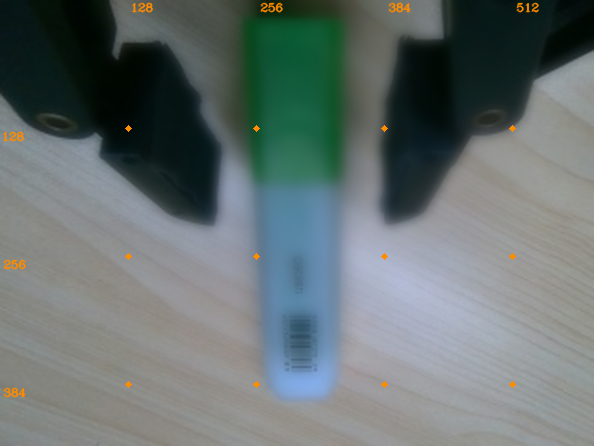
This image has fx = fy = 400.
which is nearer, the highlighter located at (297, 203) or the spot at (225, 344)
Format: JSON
{"result": "highlighter located at (297, 203)"}
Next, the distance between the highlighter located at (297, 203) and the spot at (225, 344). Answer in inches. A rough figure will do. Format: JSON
{"result_in": 3}
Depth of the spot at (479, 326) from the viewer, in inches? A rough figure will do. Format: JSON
{"result_in": 5}
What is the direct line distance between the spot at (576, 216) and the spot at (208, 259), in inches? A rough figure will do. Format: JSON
{"result_in": 5}
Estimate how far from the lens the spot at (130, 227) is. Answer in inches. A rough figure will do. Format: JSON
{"result_in": 5}
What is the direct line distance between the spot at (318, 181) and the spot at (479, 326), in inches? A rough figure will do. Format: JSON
{"result_in": 3}
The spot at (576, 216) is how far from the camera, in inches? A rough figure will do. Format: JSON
{"result_in": 5}
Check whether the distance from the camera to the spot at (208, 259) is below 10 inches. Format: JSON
{"result": true}
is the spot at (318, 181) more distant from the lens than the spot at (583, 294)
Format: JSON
{"result": false}
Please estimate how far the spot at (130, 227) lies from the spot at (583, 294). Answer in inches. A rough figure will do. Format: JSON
{"result_in": 6}
